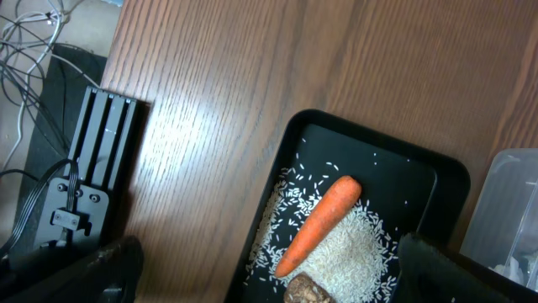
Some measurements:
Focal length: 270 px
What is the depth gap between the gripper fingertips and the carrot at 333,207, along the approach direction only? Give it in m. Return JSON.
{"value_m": 0.156}
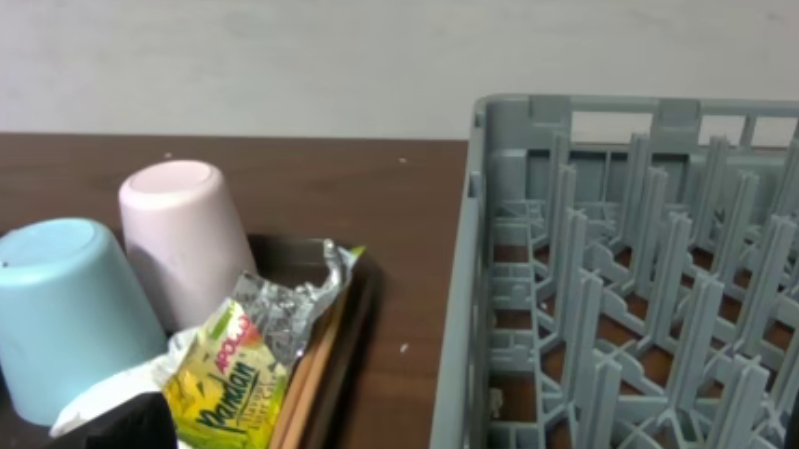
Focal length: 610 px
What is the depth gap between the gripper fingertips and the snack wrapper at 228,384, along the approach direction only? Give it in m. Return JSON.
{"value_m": 0.165}
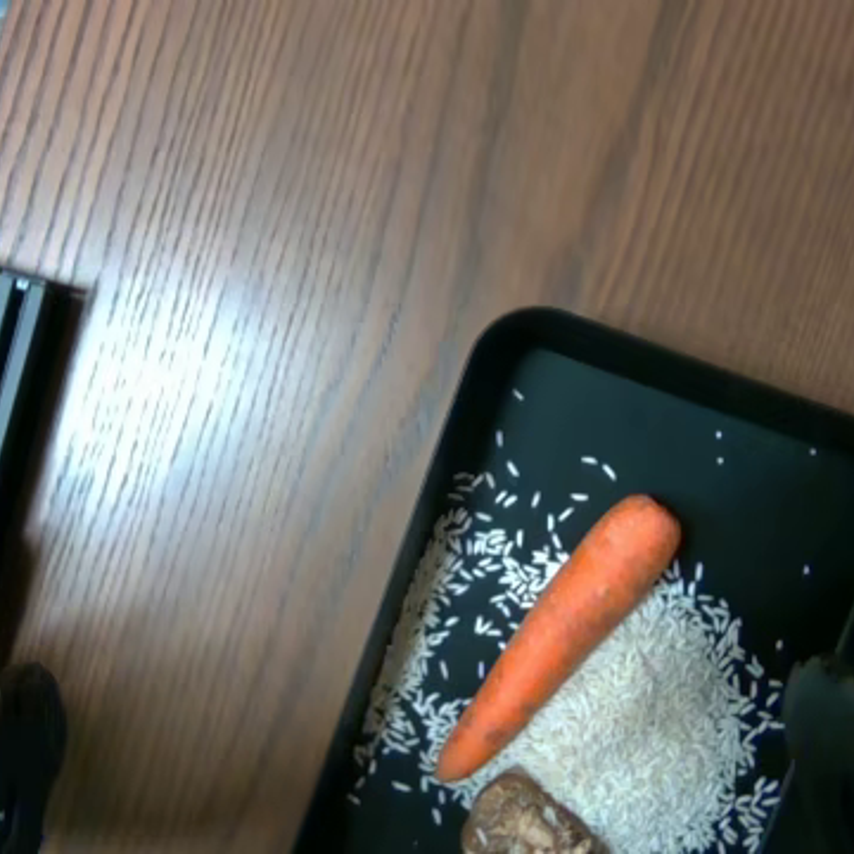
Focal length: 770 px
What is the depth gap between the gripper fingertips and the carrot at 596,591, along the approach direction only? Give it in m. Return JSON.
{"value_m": 0.155}
